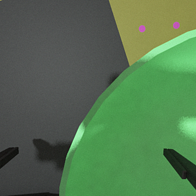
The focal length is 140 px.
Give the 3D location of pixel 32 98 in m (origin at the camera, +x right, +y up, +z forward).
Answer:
(-0.052, -0.001, 0.118)

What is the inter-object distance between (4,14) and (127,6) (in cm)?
9.2

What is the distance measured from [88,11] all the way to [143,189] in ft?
0.484

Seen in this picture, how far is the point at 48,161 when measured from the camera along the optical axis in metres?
0.123

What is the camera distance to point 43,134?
12.1 cm

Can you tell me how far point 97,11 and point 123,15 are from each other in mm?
20

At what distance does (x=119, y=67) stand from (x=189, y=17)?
65 mm

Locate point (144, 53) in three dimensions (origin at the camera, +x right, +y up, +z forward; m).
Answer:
(0.036, 0.035, 0.111)

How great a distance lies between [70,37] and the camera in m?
0.111

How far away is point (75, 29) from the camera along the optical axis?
111mm

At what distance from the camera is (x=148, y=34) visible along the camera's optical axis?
0.109 meters

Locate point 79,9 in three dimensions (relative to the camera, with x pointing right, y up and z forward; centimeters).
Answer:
(-1.3, 6.6, 10.9)

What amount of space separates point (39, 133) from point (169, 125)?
104mm

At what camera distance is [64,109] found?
118 millimetres

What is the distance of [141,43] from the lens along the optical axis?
0.361 ft

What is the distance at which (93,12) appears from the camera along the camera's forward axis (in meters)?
0.109

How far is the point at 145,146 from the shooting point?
115mm
